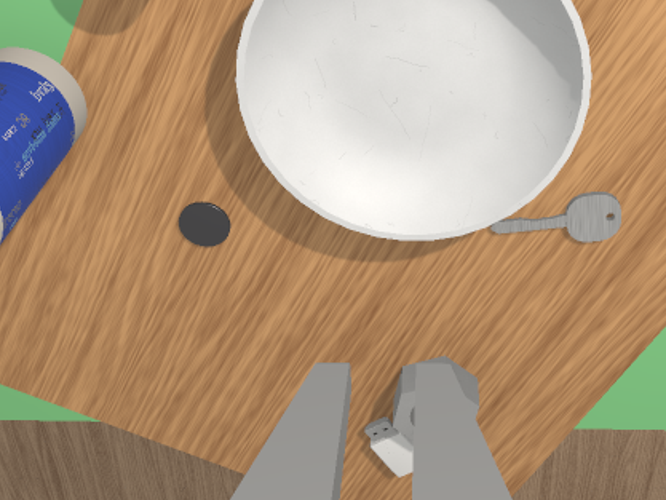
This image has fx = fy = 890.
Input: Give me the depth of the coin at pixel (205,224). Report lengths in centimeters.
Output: About 40.4cm.
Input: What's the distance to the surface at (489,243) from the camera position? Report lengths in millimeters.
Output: The depth is 399mm.
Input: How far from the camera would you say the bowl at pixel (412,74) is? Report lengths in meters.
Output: The depth is 0.353m.
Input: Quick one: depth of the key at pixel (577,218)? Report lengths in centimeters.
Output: About 38.4cm from the camera.
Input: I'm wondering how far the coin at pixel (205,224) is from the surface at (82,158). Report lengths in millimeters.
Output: Roughly 58mm in a straight line.
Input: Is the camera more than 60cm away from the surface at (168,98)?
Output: nope
